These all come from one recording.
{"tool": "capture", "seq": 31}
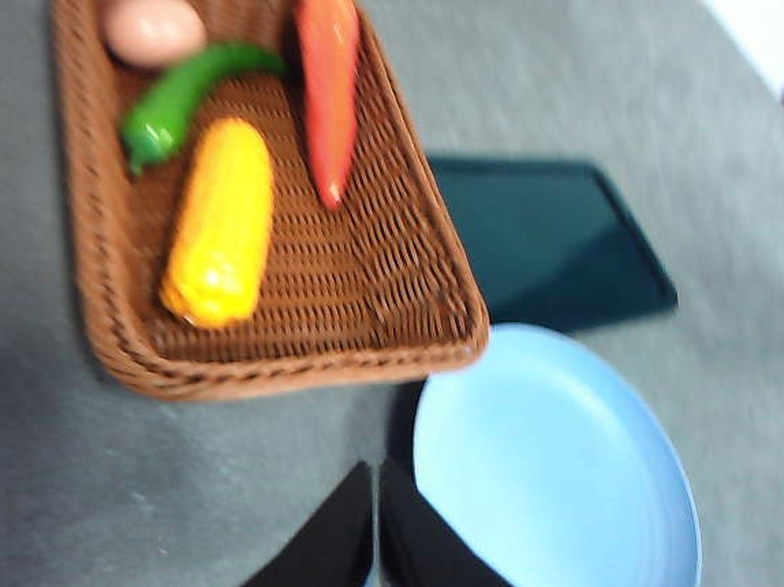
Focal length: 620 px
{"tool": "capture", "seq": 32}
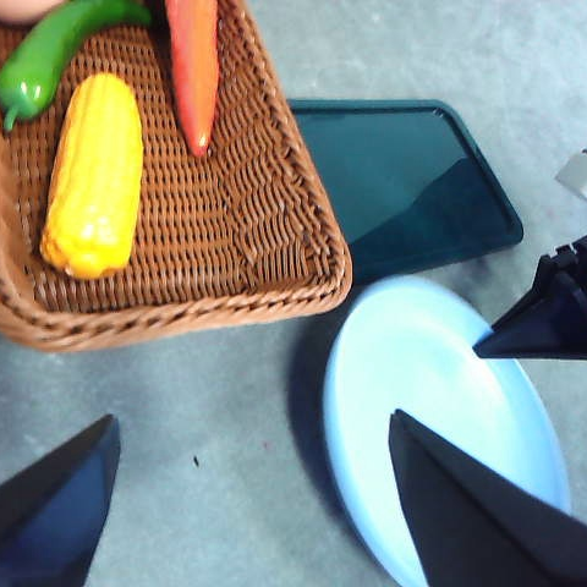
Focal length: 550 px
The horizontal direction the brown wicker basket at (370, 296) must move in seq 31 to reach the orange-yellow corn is left.
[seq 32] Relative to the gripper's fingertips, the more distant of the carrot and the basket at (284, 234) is the carrot.
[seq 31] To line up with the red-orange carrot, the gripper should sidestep left.
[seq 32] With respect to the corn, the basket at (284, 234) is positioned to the right in the frame.
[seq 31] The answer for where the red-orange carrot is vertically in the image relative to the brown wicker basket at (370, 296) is up.
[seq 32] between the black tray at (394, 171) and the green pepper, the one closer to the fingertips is the green pepper.
